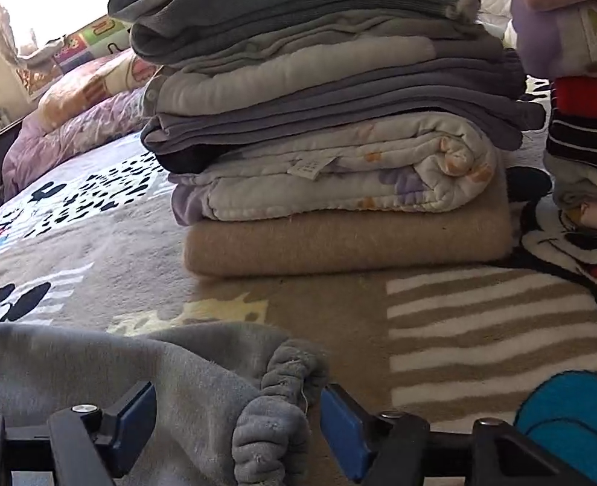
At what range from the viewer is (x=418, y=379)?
0.211m

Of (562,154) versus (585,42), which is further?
(562,154)

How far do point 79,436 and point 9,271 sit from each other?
0.604 meters

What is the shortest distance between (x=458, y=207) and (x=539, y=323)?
89mm

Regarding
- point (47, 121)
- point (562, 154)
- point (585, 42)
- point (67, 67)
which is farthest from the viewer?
point (67, 67)

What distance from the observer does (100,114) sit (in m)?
1.176

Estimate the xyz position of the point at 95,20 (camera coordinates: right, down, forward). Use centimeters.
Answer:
(-70.8, -83.7, 138.7)

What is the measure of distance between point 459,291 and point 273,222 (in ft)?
0.445

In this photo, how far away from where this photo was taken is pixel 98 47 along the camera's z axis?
57.70 inches

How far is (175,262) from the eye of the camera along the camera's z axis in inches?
15.32

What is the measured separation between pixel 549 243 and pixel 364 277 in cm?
12.9

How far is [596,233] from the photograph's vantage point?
0.847 ft

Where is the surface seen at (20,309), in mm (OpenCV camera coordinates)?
(-293, 66, 410)

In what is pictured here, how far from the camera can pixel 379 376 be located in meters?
0.221

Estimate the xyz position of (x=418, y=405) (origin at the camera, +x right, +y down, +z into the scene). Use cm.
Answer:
(5.8, 7.4, 19.7)

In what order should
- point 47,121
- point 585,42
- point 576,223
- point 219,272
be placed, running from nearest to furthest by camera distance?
point 585,42 → point 576,223 → point 219,272 → point 47,121

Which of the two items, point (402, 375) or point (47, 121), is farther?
point (47, 121)

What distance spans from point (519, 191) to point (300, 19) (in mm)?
207

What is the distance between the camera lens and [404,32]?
0.251 metres

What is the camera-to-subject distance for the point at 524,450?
0.074 meters

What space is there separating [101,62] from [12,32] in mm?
428

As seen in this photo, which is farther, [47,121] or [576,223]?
[47,121]

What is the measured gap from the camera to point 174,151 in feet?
1.047
